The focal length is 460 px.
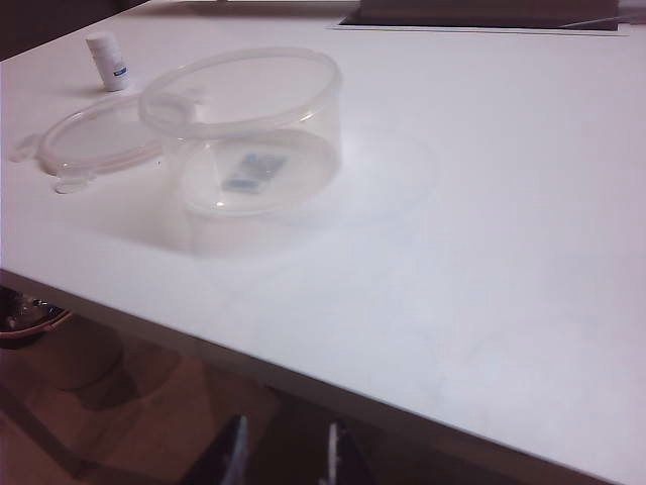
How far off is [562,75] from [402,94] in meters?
0.163

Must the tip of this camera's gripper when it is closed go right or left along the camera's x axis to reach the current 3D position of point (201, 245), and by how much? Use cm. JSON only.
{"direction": "left", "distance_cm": 8.1}

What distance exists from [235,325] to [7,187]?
0.309m

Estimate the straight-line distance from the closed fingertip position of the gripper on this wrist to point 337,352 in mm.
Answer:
148

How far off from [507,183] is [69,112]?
504 millimetres

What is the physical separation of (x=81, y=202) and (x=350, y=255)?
9.61 inches

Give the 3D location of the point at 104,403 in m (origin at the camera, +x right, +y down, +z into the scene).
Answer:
(-0.557, 0.404, 1.146)

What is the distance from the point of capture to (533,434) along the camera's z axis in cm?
19.7

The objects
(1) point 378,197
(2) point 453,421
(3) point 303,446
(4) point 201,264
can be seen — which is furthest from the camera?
(3) point 303,446

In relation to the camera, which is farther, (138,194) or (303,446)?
(303,446)

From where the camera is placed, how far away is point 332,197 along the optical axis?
13.88 inches

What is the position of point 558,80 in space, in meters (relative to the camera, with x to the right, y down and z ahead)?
(0.231, -0.162, 0.464)

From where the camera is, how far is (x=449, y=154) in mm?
382

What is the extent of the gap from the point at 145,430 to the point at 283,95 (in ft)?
3.111

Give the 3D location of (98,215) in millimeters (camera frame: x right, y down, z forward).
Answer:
(-185, -20, 370)

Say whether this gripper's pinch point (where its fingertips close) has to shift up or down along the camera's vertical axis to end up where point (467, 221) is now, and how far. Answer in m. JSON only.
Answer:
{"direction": "up", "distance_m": 0.050}

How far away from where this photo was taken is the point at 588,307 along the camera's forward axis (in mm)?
245

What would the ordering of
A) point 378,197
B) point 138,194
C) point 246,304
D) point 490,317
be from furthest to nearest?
1. point 138,194
2. point 378,197
3. point 246,304
4. point 490,317

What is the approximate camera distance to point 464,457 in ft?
0.677

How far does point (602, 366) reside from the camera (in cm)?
21.8

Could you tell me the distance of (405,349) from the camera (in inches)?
9.35

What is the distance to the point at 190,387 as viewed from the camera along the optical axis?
1.154 m

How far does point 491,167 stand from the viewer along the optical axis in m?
0.358

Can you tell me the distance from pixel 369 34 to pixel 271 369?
545mm

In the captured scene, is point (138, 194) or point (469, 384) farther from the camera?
point (138, 194)

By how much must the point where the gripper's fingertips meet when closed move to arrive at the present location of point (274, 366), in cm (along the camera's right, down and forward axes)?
(-2.0, 2.8, 14.4)

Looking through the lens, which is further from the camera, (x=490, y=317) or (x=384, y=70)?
(x=384, y=70)
